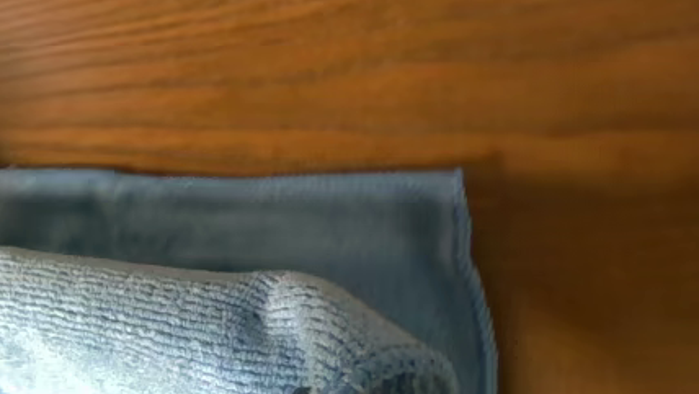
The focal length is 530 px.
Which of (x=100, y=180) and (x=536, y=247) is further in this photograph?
(x=100, y=180)

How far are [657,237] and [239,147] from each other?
0.457 feet

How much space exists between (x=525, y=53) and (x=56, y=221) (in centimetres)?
19.6

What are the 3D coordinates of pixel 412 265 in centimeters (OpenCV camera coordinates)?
(2.0, 2.2, 16.9)

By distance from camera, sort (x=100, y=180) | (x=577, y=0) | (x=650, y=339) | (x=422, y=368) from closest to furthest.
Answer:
(x=422, y=368) → (x=650, y=339) → (x=577, y=0) → (x=100, y=180)

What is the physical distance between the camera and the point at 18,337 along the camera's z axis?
0.163 m

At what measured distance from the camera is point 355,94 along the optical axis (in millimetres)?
189

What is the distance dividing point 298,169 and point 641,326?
11.6cm

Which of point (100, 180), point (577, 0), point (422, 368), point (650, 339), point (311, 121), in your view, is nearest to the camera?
point (422, 368)

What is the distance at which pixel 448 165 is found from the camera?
0.173 metres

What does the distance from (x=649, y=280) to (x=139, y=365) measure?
14.6 cm

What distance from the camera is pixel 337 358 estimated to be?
9.7cm

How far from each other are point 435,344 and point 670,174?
8.1 centimetres

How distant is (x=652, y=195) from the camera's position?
0.500 feet

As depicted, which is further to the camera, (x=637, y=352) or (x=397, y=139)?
(x=397, y=139)

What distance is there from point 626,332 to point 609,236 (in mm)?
27

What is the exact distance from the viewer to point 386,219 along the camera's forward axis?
0.176 m

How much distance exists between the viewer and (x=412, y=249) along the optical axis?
0.170m

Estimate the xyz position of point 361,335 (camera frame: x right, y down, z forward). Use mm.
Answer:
(2, 27, 101)

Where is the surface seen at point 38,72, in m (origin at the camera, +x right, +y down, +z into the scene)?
(-0.148, -0.059, 0.247)

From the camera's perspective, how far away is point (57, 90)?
24.0 centimetres

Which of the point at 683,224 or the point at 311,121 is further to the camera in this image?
the point at 311,121

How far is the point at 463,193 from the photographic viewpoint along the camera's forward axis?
0.556 feet
